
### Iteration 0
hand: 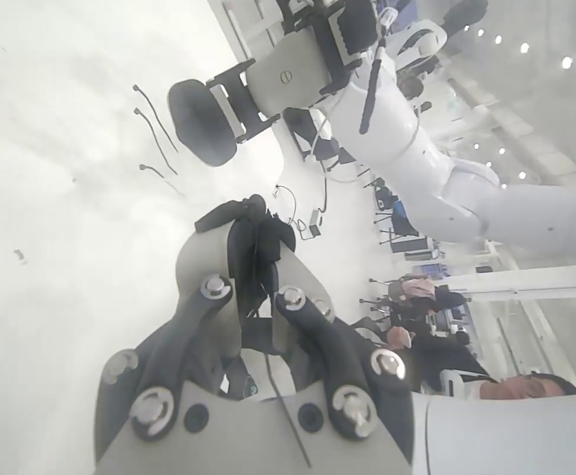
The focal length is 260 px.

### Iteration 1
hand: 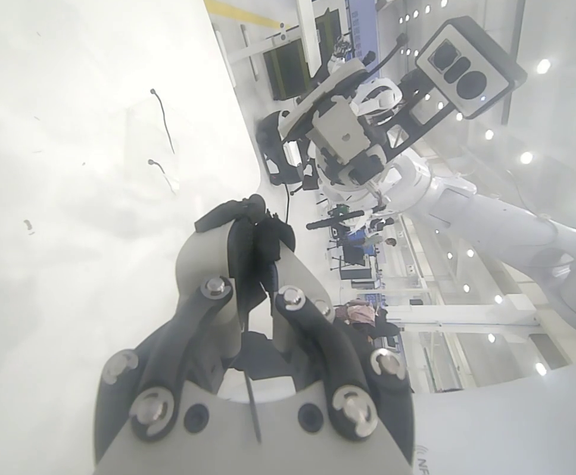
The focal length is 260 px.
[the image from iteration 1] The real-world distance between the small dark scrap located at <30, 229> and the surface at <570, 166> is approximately five thousand four hundred ninety-one millimetres.
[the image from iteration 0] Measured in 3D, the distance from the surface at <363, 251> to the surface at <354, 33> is three thousand six hundred forty-nine millimetres.
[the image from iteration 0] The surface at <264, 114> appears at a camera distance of two hundred one millimetres.
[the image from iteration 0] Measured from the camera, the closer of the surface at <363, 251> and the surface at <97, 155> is the surface at <97, 155>.
